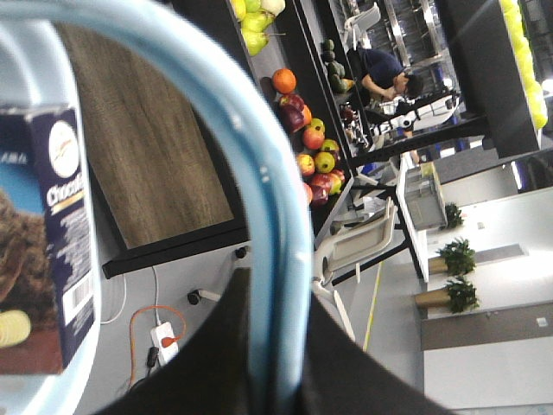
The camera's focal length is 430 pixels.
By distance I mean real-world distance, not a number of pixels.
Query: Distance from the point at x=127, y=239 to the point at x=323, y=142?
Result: 74.3 cm.
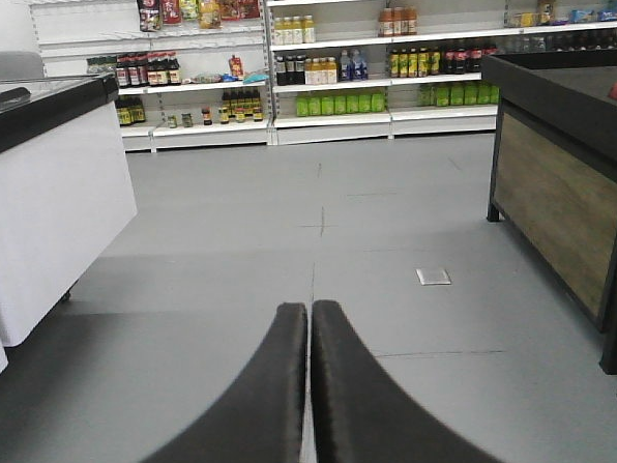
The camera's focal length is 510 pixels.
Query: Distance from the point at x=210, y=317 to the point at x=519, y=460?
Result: 107.5 cm.
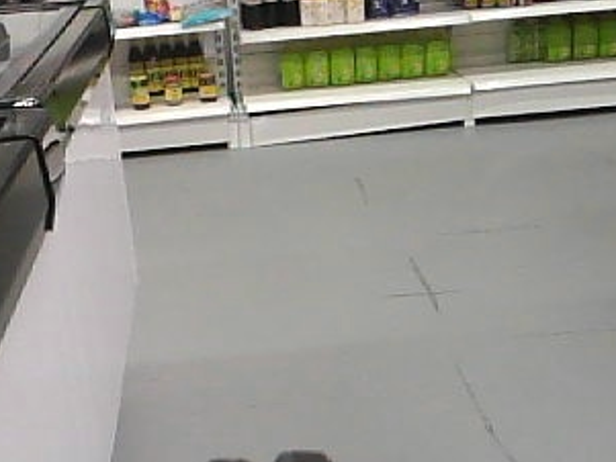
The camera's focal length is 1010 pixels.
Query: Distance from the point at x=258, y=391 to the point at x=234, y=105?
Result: 206.5 cm.
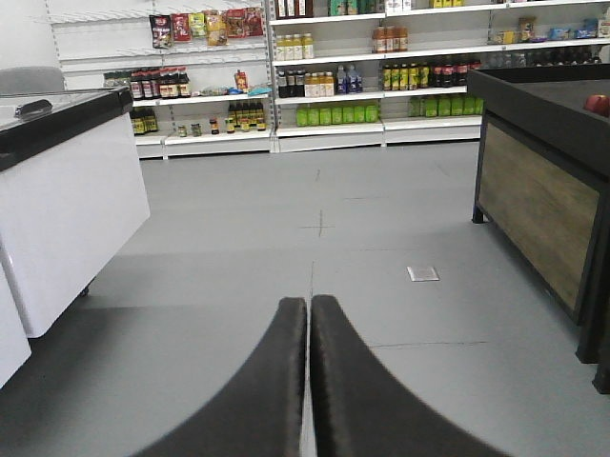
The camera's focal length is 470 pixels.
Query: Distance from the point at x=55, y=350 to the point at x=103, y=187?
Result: 63.5 cm.
